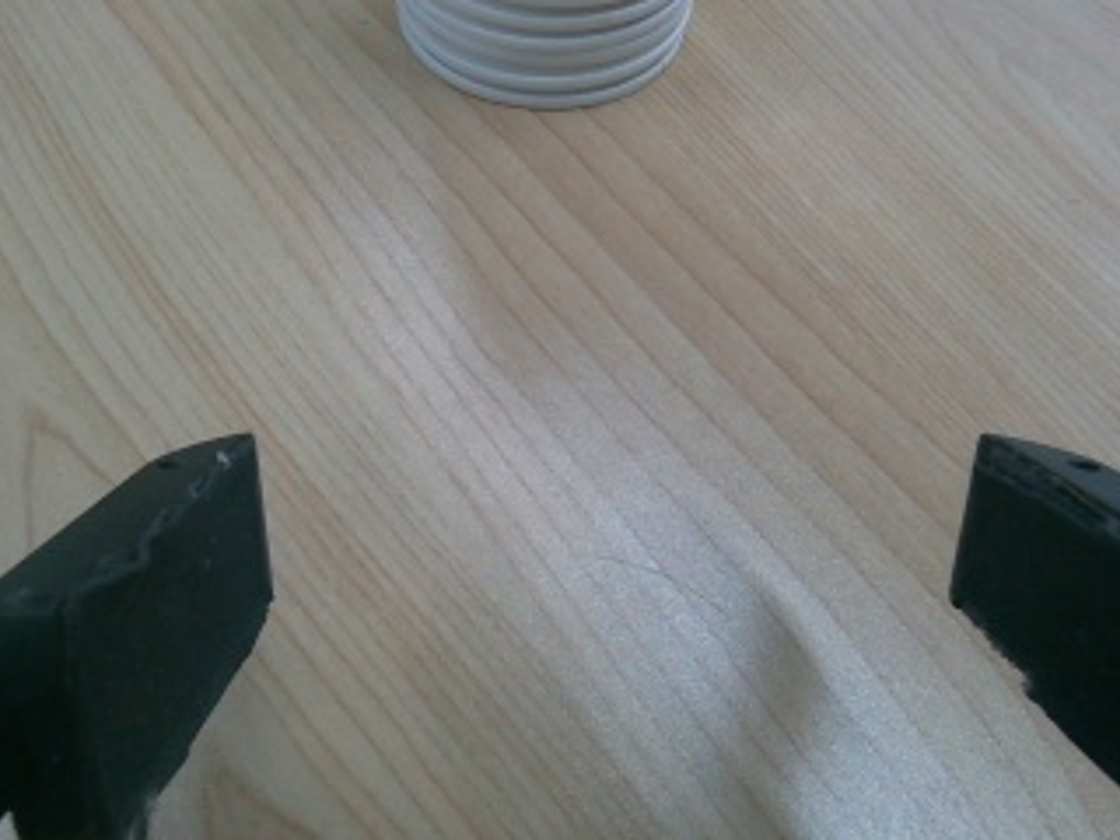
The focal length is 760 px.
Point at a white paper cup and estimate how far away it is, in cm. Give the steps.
Position in the image: (533, 54)
Edges: (418, 54), (673, 54)
Size in the image = 673 − 418 = 255 px
Physical size ≈ 6.1 cm
Depth = focal length × physical size / size in the image = 760 × 6.1 / 255 = 18.2 cm
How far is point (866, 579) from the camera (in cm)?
13.1
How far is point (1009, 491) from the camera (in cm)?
8.3
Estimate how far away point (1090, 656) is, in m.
0.07
